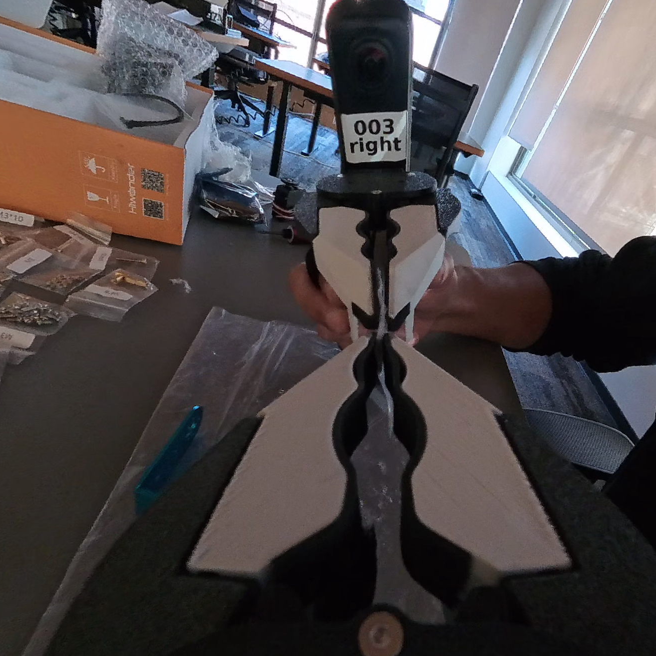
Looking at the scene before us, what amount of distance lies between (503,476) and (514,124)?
569.1cm

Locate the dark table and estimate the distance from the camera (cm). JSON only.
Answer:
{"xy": [10, 545], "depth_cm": 17.8}

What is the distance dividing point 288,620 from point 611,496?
14.00 inches

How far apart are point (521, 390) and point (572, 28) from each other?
4098 millimetres

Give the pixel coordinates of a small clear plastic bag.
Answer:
(382,407)

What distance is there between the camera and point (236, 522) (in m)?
0.070

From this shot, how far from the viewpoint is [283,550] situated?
0.208ft

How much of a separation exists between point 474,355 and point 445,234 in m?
0.250

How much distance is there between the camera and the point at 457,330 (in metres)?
0.417

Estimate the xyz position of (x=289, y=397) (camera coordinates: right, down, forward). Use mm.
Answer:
(-8, 18, 103)

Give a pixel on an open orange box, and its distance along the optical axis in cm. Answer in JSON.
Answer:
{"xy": [36, 155], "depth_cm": 36.9}

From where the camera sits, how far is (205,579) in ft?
0.201

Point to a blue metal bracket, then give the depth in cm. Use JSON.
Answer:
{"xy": [169, 456], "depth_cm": 21.1}

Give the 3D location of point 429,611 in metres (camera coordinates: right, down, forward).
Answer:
(0.052, 0.143, 0.181)

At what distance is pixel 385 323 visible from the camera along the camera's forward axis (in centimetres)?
14.9

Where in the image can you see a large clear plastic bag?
(229, 363)

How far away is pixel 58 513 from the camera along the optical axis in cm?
19.2

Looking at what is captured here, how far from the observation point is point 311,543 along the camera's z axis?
2.53 inches

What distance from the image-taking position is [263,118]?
4.557m
